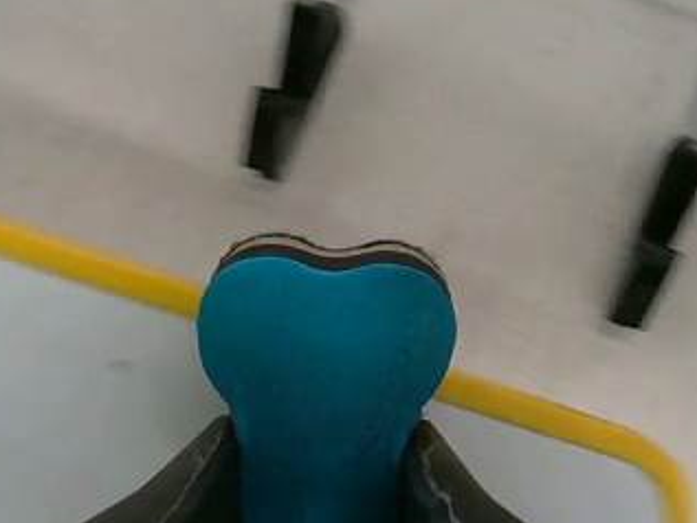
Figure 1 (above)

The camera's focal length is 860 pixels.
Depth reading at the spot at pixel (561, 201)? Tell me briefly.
Close to 330 millimeters.

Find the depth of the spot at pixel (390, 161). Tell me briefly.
The camera is 343 millimeters from the spot at pixel (390, 161).

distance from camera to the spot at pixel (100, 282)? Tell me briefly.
About 346 millimeters from the camera.

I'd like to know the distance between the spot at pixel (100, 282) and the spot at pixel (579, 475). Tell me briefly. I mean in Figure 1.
Roughly 199 millimeters in a straight line.

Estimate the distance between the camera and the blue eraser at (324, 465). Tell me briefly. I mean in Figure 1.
125 millimeters from the camera.

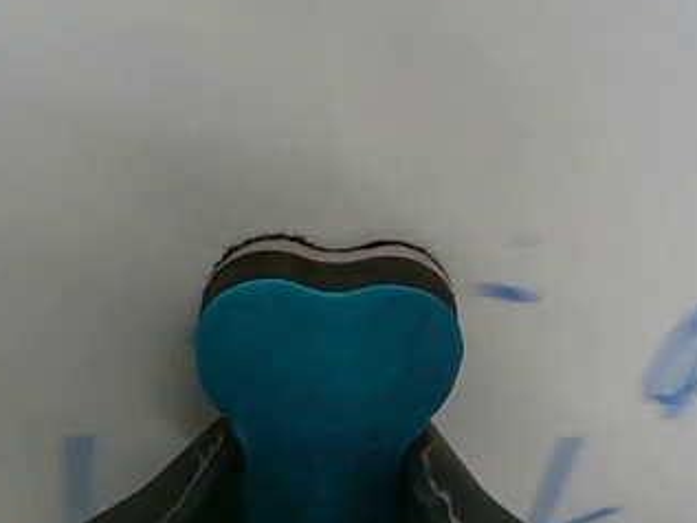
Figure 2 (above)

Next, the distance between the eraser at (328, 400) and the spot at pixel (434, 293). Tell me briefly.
Estimated: 22 millimeters.

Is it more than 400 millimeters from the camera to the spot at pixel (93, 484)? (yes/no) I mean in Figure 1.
No.

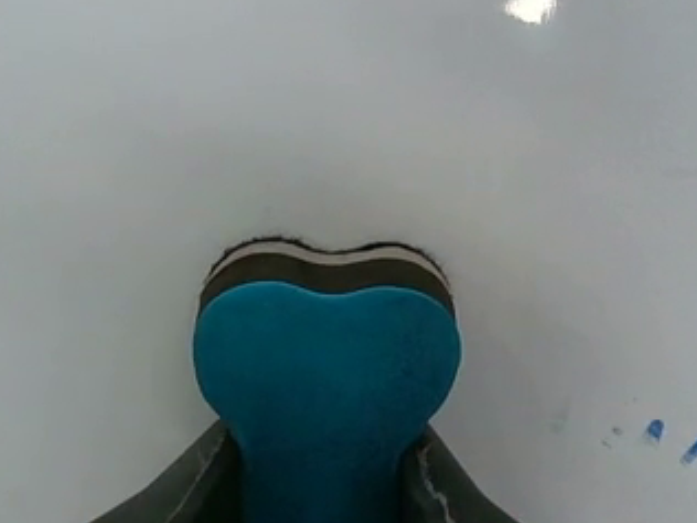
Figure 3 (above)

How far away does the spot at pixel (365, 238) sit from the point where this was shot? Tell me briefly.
Roughly 191 millimeters.

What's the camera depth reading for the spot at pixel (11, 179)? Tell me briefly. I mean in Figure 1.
363 millimeters.

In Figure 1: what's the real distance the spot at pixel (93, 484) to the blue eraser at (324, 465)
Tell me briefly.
I'd say 228 millimeters.

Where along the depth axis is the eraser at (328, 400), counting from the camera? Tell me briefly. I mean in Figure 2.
I'd say 123 millimeters.

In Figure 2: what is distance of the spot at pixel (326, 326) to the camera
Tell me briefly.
Somewhere near 121 millimeters.

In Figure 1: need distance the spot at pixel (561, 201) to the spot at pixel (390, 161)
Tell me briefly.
Approximately 68 millimeters.

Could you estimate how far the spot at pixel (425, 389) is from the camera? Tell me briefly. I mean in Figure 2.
Looks like 122 millimeters.

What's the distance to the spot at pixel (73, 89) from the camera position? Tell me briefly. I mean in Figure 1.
The spot at pixel (73, 89) sits about 370 millimeters away.

